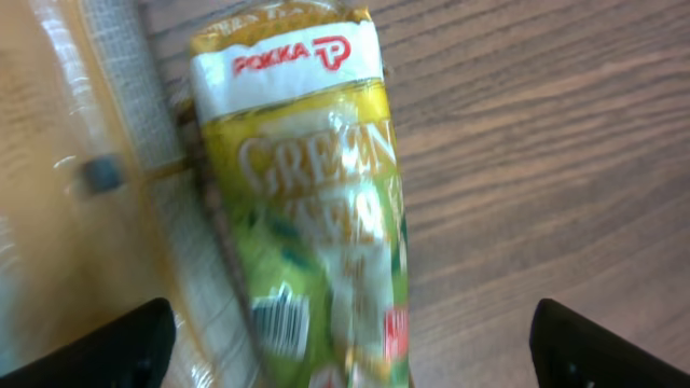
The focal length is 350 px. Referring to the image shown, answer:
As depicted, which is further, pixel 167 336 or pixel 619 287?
pixel 619 287

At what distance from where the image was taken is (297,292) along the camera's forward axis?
101mm

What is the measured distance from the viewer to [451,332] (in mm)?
174

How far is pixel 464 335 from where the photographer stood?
177 millimetres

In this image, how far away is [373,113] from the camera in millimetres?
92

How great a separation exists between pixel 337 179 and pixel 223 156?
0.032 metres

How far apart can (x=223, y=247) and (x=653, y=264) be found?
238mm

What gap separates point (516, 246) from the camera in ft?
0.573

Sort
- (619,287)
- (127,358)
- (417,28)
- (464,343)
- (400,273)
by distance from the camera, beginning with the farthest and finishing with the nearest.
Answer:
(619,287), (464,343), (417,28), (400,273), (127,358)

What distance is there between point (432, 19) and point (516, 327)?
0.158 metres

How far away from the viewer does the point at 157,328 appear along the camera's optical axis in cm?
8.8

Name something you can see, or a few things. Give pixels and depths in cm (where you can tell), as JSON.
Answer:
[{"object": "Pokka green tea packet", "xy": [313, 194], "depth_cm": 9.3}, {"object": "small barcode", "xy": [278, 317]}]

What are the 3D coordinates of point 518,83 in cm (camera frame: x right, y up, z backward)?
(7.8, 5.1, -15.7)

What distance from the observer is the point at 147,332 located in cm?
8.4

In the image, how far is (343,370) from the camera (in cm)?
10.3

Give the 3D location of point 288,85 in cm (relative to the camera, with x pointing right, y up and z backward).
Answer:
(-1.5, 2.7, -8.8)

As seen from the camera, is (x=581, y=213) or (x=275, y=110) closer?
(x=275, y=110)

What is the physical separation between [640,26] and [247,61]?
193 millimetres
